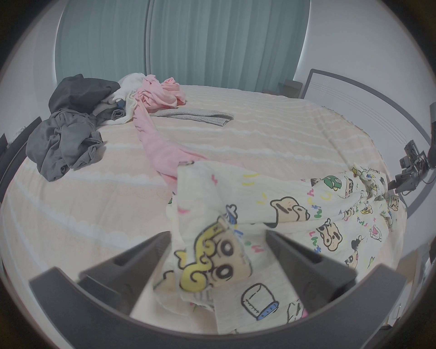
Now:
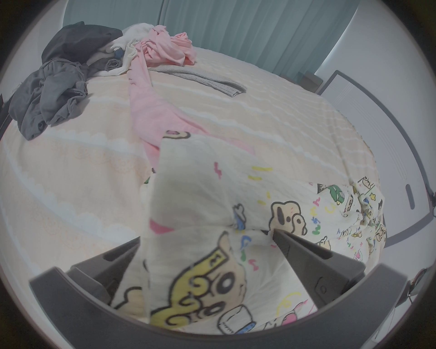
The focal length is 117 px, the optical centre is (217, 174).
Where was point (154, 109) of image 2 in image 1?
[165, 150]
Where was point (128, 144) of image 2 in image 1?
[149, 178]
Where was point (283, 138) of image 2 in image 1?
[271, 149]
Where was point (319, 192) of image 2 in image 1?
[313, 185]
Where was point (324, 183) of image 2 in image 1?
[318, 177]
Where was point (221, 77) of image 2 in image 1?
[210, 112]
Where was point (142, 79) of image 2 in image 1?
[148, 126]
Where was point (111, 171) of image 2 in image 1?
[140, 198]
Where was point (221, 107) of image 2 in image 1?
[214, 137]
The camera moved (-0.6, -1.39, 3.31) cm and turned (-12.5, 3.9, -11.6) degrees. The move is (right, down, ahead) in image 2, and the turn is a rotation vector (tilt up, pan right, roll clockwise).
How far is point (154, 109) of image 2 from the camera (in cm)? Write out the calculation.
In image 1: (165, 150)
Lens distortion: too large to triangulate
Estimated depth ≈ 10.5 cm
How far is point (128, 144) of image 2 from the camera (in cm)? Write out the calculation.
In image 1: (149, 178)
Lens distortion: too large to triangulate
Estimated depth ≈ 9.7 cm
